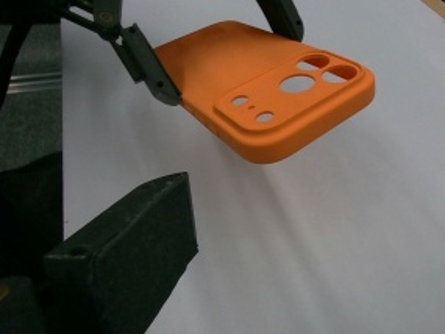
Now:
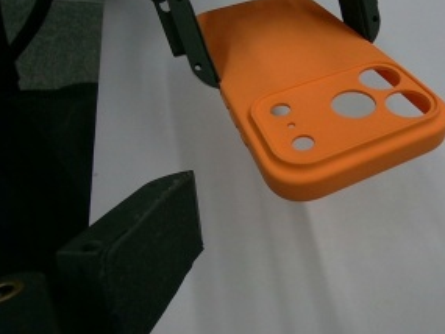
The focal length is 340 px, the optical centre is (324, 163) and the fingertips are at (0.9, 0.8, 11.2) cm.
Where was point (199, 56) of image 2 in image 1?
[158, 75]
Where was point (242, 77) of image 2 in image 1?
[201, 86]
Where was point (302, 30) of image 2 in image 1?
[241, 45]
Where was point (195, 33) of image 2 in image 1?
[152, 56]
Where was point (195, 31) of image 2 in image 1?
[152, 55]
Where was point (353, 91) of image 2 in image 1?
[295, 75]
